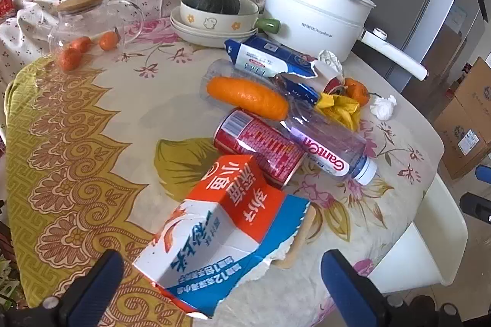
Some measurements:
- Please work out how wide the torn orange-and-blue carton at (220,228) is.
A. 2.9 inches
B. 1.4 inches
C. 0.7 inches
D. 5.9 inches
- A
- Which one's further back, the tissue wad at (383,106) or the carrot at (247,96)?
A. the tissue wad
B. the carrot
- A
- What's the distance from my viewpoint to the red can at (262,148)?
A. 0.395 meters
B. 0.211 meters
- B
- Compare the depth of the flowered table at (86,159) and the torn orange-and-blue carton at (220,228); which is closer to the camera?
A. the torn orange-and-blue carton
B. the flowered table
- A
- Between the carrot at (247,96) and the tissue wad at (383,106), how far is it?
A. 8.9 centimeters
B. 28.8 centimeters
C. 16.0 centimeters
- B
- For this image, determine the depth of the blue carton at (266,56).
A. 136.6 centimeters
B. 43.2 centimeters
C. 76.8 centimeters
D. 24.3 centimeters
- D
